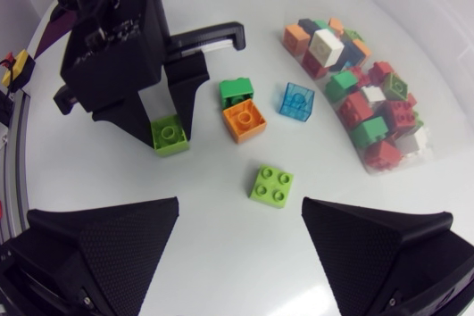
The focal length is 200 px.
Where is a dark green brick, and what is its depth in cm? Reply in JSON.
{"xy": [237, 91], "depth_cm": 19.1}
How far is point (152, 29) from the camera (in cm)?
7.4
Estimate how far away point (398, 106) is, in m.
0.128
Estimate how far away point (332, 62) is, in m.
0.190
